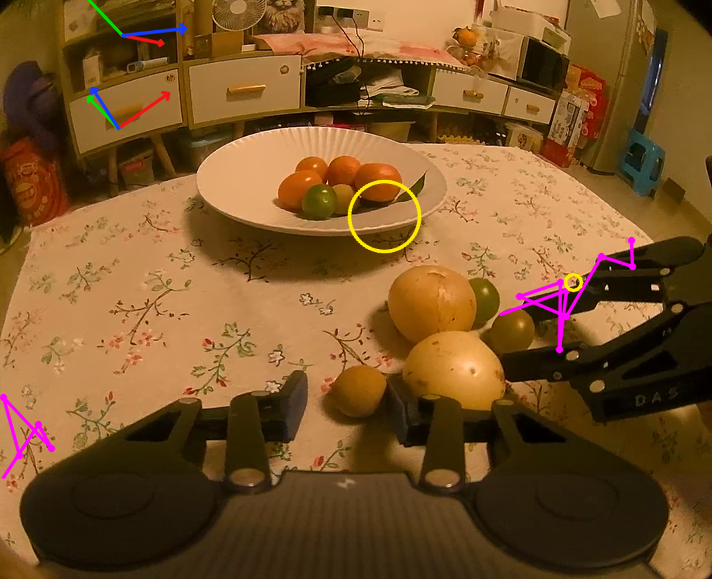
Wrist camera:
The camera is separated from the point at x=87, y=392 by 14 centimeters.
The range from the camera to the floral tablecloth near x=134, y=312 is 18 centimeters.
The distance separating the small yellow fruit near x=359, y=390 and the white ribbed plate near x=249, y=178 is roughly 22 centimeters.
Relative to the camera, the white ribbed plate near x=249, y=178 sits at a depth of 28 centimeters.
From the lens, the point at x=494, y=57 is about 118 centimeters away.
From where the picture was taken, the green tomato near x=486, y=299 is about 20 centimeters away.
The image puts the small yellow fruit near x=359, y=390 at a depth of 14 centimeters.
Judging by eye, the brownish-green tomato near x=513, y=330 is 18 centimeters from the camera.
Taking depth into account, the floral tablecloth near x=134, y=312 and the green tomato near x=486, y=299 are 23 centimeters apart.
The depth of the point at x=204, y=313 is 19 centimeters.
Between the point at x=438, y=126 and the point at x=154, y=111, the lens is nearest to the point at x=154, y=111.
